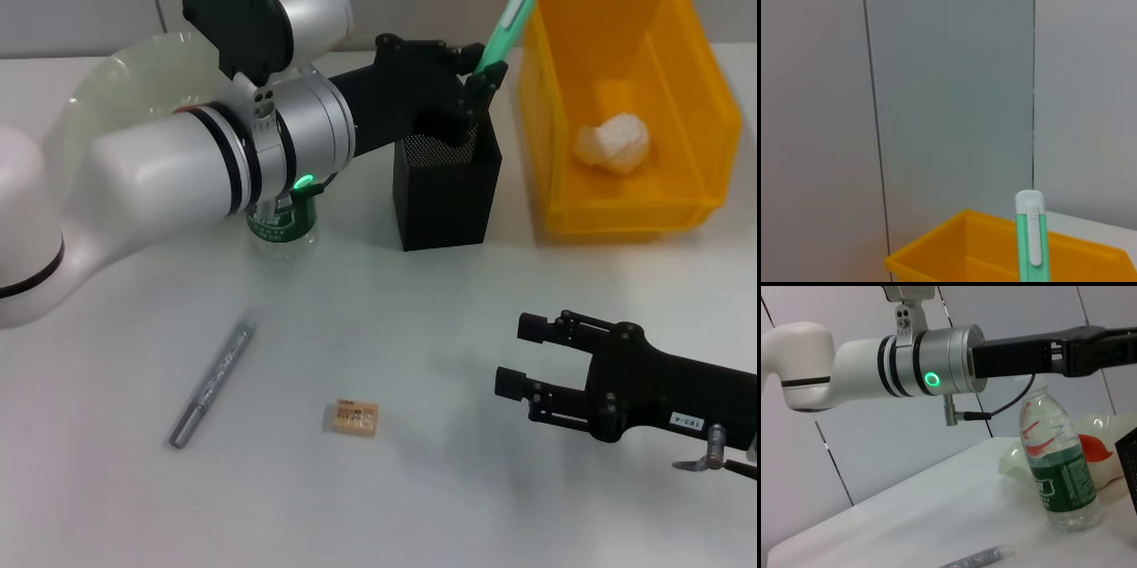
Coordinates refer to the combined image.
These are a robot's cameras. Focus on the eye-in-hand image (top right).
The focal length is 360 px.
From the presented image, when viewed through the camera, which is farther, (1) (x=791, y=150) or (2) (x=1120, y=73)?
(2) (x=1120, y=73)

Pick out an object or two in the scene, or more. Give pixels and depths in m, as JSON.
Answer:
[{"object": "yellow trash can", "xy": [966, 246], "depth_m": 0.441}]

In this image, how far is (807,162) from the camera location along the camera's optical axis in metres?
0.330

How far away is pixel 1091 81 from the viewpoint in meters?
0.667

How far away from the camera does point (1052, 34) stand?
0.680 m

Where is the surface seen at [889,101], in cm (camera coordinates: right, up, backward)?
(-6.2, 4.6, -40.2)

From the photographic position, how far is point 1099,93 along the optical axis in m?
0.666

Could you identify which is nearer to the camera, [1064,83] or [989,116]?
[989,116]

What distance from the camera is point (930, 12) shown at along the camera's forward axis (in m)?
0.442

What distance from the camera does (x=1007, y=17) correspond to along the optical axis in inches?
23.54

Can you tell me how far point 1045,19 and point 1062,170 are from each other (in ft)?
0.973

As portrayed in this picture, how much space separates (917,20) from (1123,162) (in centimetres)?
47.6

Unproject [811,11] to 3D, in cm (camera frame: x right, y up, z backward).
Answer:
(-11.8, 11.6, -32.0)

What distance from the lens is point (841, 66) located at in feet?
1.145

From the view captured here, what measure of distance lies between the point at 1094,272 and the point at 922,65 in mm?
296

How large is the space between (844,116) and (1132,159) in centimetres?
54.4

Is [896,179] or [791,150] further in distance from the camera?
[896,179]

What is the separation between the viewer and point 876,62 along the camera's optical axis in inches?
15.06
